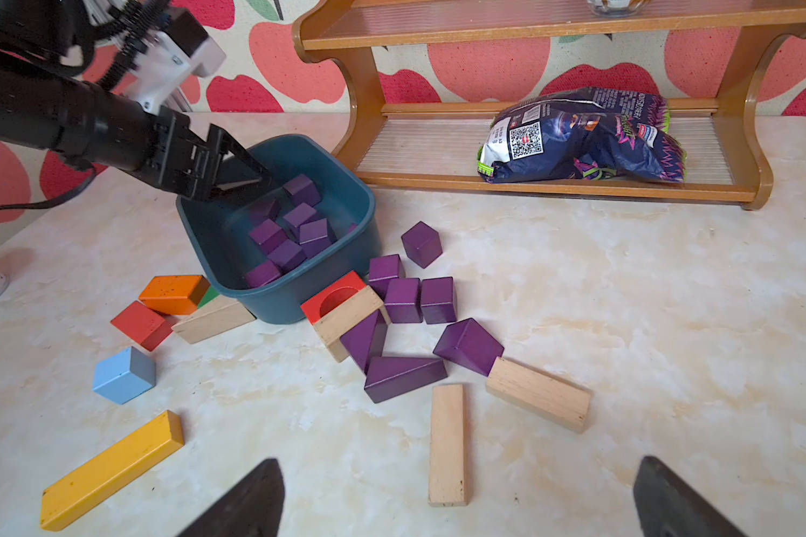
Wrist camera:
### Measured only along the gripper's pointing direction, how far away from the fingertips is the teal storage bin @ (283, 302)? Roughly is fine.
22cm

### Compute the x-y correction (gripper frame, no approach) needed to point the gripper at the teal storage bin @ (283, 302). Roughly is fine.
16cm left; 8cm down

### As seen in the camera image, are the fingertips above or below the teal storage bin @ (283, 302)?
below

